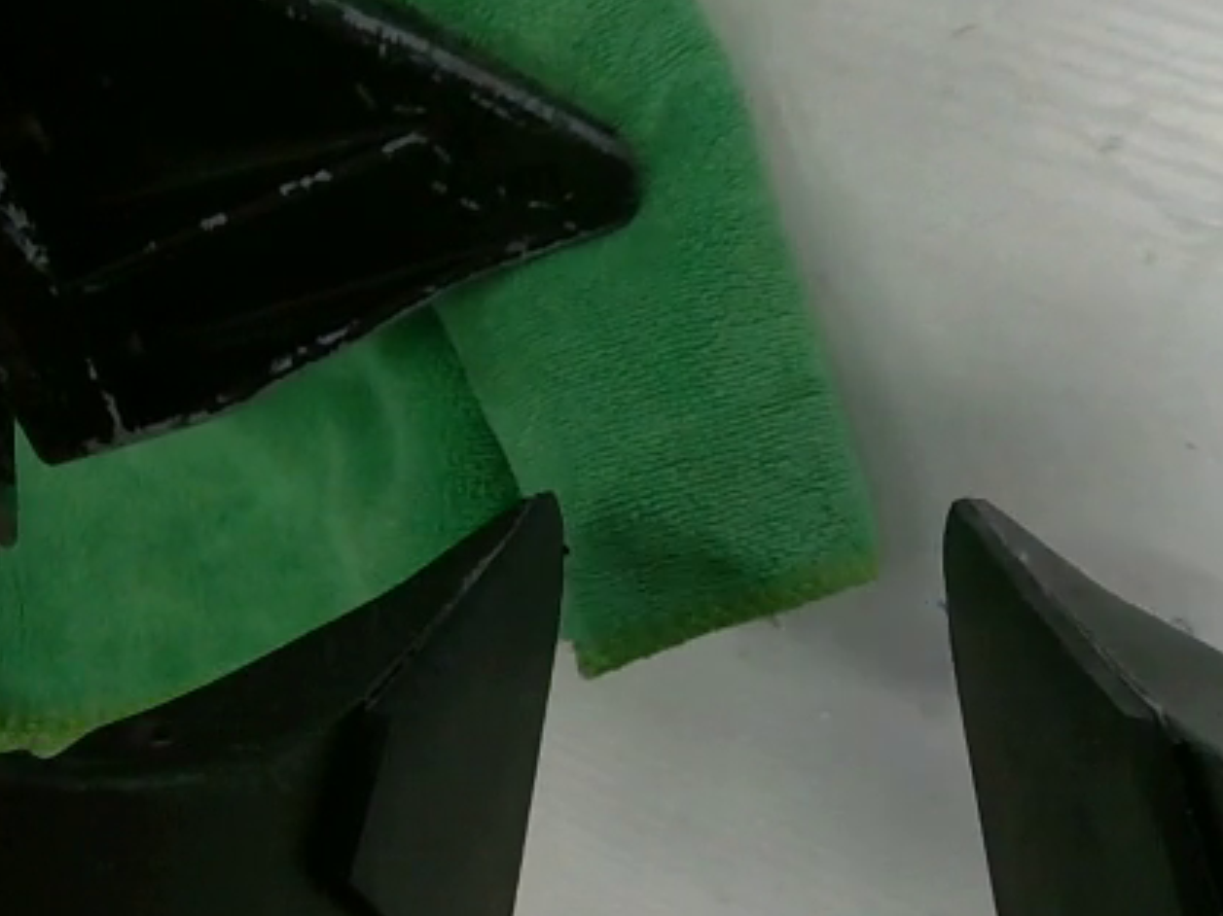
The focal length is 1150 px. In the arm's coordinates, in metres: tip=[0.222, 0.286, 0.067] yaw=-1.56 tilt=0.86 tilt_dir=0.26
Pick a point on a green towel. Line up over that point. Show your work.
Green towel: at (643, 371)
Going straight down, the gripper lands at: (797, 500)
Offset right in the picture ≈ -0.023 m
Offset up in the picture ≈ 0.019 m
Picture right, in the arm's axes = (cos(yaw), sin(yaw)) = (cos(-1.56), sin(-1.56)) = (0.011, -1.000)
Picture up, in the arm's axes = (-sin(yaw), cos(yaw)) = (1.000, 0.011)
Move = offset right × picture right + offset up × picture up = -0.023 × (0.011, -1.000) + 0.019 × (1.000, 0.011) = (0.019, 0.023) m
New position = tip + move = (0.222, 0.286) + (0.019, 0.023) = (0.241, 0.309) m
Length of the move = √(0.019² + 0.023²) = 0.030 m
Lined up to begin with (within 0.02 m)? 0.030 ≥ 0.02, so no
